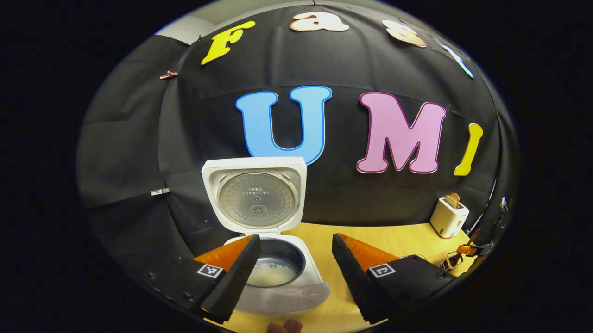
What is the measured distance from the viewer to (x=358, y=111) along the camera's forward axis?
15.64 inches

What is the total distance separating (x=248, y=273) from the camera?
0.093m

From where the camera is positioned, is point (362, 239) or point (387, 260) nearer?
point (387, 260)

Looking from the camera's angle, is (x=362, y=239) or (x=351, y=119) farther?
(x=362, y=239)

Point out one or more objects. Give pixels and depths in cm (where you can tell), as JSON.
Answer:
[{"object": "white rice cooker", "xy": [311, 276]}, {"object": "inner pot", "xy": [271, 274], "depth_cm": 33.4}]

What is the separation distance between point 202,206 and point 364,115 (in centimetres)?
87.9

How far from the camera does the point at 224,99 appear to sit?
480 millimetres

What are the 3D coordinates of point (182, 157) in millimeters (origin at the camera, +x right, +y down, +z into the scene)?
(-587, -78, 598)

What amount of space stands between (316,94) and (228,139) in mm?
392

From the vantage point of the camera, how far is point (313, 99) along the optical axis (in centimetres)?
41.3

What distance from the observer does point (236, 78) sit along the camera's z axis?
0.441m

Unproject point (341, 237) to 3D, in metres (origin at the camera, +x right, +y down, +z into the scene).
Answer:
(0.046, 0.078, 0.131)

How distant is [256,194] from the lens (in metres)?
0.352

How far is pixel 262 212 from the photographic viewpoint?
1.257 feet

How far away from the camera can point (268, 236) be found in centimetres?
40.8

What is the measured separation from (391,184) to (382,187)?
0.036 m

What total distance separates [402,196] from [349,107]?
16.83 inches

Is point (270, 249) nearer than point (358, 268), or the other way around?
point (358, 268)
